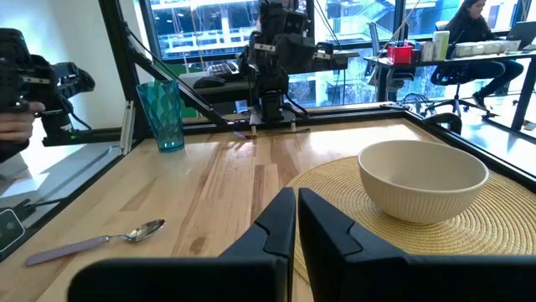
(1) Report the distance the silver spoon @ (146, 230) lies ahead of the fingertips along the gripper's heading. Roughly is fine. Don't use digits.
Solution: Twenty-two centimetres
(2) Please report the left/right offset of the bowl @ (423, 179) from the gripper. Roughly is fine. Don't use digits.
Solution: Right by twenty-one centimetres
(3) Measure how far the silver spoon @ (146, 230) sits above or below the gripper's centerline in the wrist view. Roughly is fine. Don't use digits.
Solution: Down by eighteen centimetres
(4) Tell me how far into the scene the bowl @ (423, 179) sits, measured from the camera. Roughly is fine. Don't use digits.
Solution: Forty centimetres
